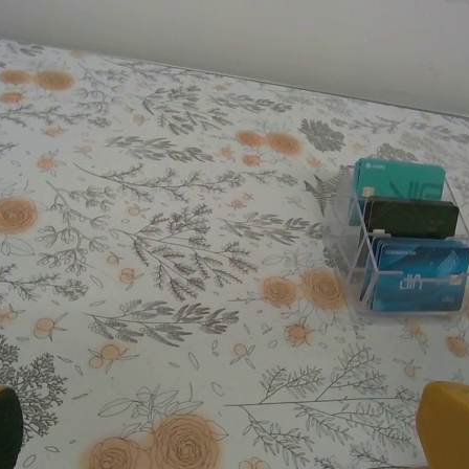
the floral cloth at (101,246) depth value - 32.5 cm
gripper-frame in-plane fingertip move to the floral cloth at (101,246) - 9.0 cm left; 6.4 cm down
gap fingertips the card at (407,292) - 28.5 cm
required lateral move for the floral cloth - left
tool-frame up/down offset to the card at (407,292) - 10.0 cm down
